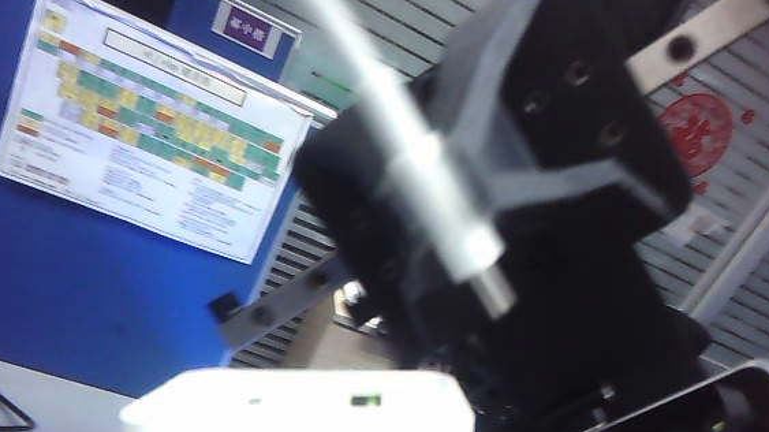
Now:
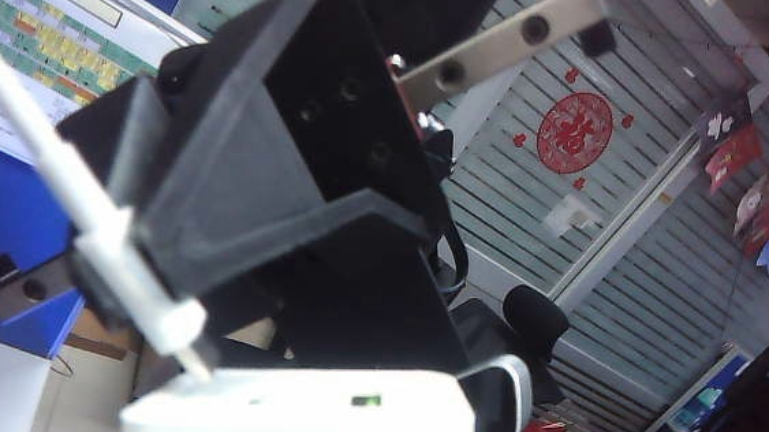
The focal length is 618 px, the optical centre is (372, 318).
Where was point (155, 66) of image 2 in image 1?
[280, 135]
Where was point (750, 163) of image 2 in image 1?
out of view
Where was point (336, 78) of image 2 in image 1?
moved
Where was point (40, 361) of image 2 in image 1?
hidden
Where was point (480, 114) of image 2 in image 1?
hidden
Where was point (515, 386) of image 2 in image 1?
moved
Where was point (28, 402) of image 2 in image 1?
out of view
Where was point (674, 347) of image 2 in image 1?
out of view
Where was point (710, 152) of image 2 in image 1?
out of view
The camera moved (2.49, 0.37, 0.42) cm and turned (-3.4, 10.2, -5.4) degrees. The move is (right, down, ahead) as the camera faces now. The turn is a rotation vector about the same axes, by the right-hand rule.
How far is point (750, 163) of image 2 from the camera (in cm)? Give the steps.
Same point in image 1: out of view, so can't triangulate
Depth by eye ≈ 277.9 cm
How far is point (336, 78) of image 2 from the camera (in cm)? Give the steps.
Same point in image 1: it moved, so can't triangulate
Depth by eye ≈ 13.5 cm
